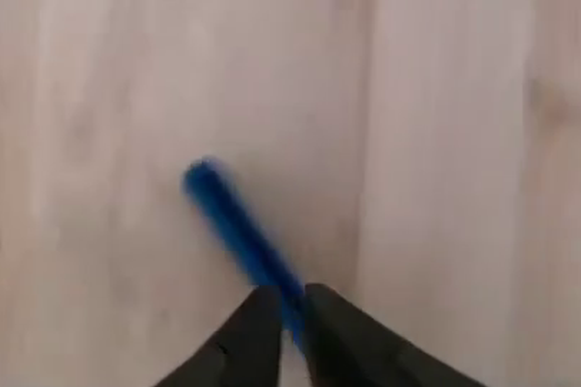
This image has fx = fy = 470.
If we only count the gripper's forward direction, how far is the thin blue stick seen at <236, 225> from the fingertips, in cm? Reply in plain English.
2 cm more.

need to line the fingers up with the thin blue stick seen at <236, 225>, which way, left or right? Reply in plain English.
The thin blue stick seen at <236, 225>? left.

